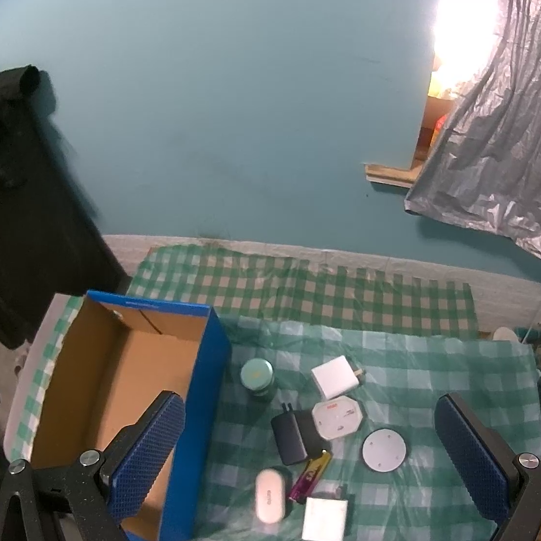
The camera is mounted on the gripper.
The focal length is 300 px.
If the grey round disc and the teal jar got mixed up and traded places, where would the teal jar sit relative to the grey round disc afterward, right or left?
right

Which side of the grey round disc needs a block so the dark power bank can't slide sideways into it, left or right, from the camera's view?
left

